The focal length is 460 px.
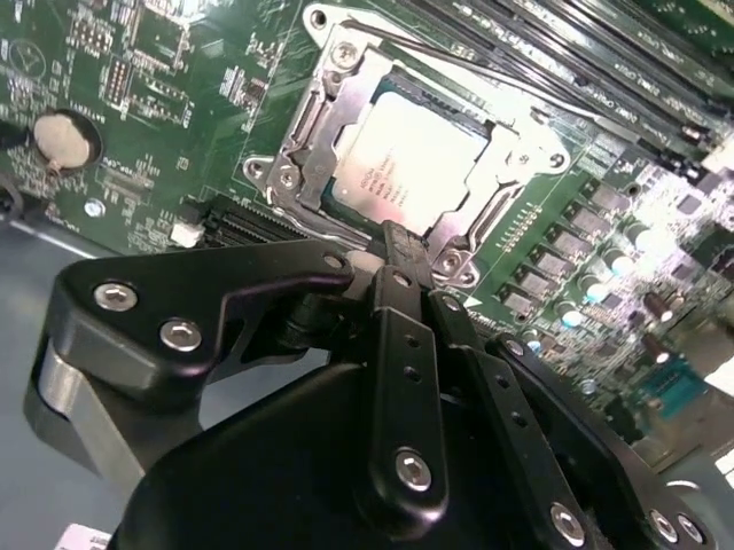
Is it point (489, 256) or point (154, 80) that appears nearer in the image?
point (154, 80)

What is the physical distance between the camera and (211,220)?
0.550 ft

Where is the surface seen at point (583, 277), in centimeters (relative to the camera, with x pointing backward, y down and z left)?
(-18.6, 0.3, -9.0)

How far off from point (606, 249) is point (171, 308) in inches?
6.52

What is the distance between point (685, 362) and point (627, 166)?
0.100 m

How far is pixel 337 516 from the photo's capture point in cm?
6.1

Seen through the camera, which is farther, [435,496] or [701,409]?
[701,409]

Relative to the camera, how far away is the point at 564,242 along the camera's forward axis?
0.565ft

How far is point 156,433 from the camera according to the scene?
6.8 cm

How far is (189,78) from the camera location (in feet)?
0.516

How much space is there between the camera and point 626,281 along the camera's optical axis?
18.7 cm

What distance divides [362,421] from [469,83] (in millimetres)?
121

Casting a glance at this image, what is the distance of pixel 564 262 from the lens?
17.8 centimetres

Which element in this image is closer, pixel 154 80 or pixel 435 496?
pixel 435 496

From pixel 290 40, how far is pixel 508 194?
3.65 inches

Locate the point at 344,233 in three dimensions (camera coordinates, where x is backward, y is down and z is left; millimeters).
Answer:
(-178, -15, 8)

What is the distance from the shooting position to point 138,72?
6.20 inches
